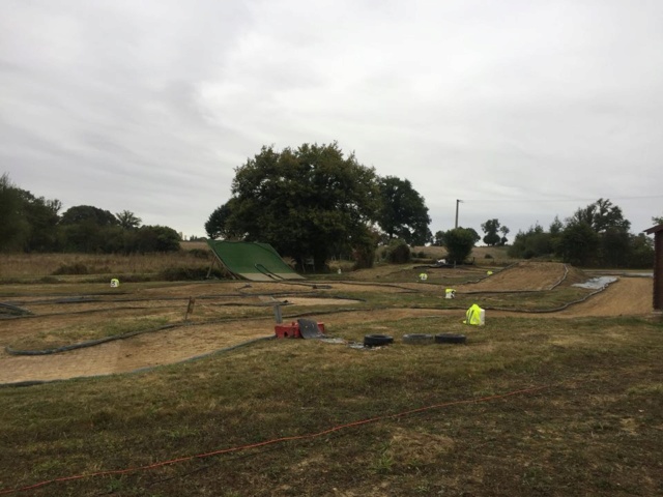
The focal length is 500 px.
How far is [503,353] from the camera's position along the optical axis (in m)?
7.57

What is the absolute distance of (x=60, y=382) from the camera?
20.6 feet

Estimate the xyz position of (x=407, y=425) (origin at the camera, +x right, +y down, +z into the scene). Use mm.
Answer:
(691, 1604, 4570)

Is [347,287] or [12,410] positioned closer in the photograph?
[12,410]

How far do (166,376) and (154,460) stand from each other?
2.33 meters

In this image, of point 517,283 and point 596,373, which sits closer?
point 596,373

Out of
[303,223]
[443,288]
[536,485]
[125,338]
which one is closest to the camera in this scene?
[536,485]

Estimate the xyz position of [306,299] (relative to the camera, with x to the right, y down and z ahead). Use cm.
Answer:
(-88, 178, 1748)

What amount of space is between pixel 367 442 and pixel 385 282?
21.5 m

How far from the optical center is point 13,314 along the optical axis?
1270cm

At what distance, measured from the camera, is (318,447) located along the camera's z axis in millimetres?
4051

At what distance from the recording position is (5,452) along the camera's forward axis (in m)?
3.96

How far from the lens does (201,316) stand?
12.7 m

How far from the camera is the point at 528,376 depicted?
651 centimetres

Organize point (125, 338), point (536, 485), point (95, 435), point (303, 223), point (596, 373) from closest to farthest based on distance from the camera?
point (536, 485) → point (95, 435) → point (596, 373) → point (125, 338) → point (303, 223)

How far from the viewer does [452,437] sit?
14.0 ft

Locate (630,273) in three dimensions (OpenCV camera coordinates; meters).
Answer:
(20.17, 1.71, 33.97)

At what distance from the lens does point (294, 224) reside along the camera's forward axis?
35.0m

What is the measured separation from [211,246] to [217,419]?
23711 millimetres

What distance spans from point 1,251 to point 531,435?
41620 mm

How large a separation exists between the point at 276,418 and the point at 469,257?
44036 millimetres

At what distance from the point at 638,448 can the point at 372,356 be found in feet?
12.0

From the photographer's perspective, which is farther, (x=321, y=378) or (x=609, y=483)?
(x=321, y=378)
